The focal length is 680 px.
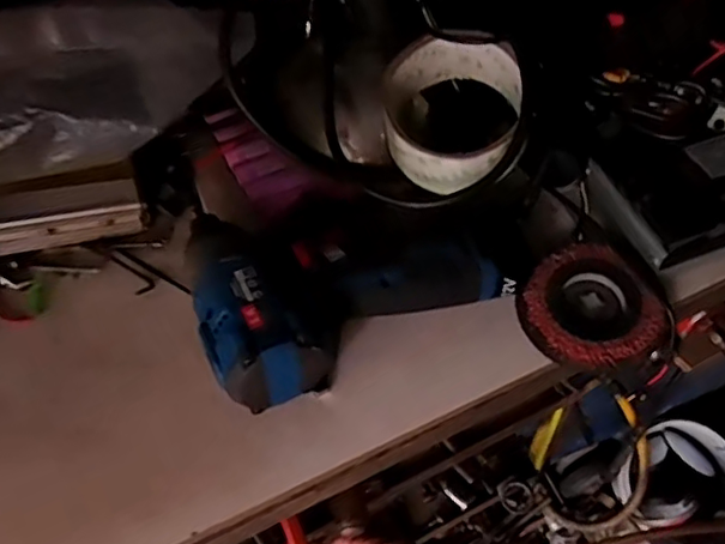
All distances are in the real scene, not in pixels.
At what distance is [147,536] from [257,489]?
5.6cm

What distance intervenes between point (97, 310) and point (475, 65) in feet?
0.877

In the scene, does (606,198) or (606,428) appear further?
(606,428)

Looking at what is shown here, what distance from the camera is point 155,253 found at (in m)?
0.446

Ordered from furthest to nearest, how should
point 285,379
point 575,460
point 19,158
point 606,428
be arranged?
point 575,460, point 606,428, point 19,158, point 285,379

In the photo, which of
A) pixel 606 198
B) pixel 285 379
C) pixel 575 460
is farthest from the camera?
pixel 575 460

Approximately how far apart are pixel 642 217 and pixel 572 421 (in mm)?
644

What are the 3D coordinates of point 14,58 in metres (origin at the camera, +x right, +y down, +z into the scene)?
(-0.176, -0.109, 0.357)

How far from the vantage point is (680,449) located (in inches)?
44.65

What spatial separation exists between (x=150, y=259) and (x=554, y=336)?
257mm

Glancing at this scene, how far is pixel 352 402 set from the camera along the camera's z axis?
38.6 centimetres

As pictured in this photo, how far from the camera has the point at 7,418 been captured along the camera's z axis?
0.380 m

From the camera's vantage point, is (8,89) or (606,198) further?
(606,198)

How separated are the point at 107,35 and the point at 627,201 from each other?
32.0cm

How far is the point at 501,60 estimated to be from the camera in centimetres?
37.9

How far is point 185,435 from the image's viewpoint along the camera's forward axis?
0.373m

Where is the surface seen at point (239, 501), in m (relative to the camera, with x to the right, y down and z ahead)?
(-0.063, 0.118, 0.353)

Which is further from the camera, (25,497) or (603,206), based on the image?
(603,206)

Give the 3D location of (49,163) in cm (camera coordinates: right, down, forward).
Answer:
(-17.4, -6.1, 39.2)

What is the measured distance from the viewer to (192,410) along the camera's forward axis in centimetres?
38.1

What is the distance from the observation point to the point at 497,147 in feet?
1.132

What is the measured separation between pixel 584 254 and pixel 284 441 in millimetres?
214

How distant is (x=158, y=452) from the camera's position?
0.370 meters
